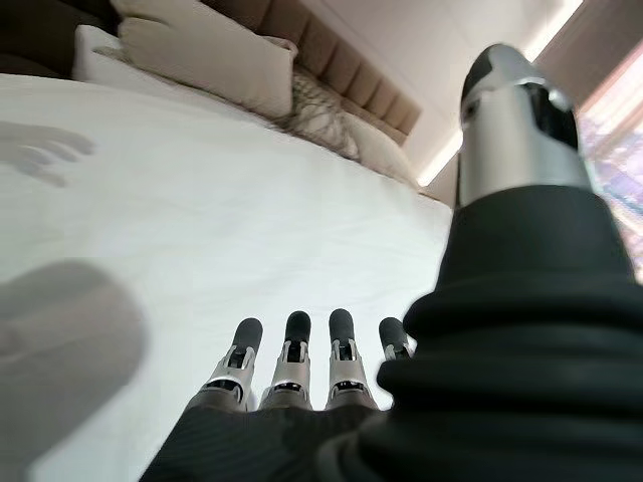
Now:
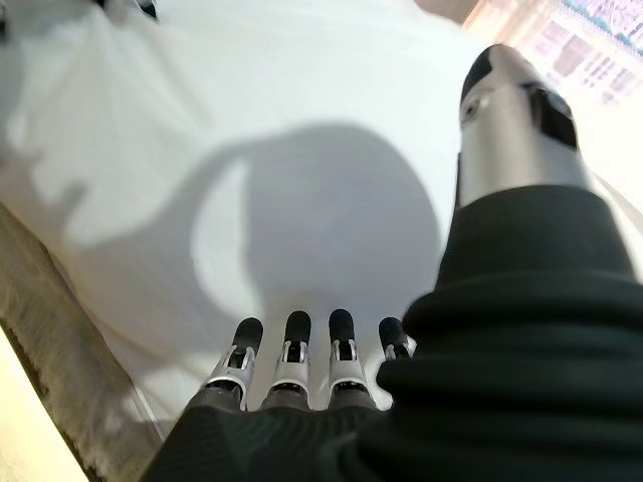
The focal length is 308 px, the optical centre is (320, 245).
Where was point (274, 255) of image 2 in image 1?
out of view
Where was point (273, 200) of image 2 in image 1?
out of view
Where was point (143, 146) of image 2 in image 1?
out of view
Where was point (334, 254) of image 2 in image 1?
out of view
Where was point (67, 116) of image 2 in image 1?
out of view
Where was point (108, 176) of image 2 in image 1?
out of view
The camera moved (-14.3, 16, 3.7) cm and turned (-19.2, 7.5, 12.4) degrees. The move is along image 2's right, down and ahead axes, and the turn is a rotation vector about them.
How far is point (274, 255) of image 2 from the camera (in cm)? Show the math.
In image 1: out of view, so can't triangulate
Depth by eye ≈ 18.5 cm
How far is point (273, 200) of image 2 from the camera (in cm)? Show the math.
In image 1: out of view, so can't triangulate
Depth by eye ≈ 19.2 cm
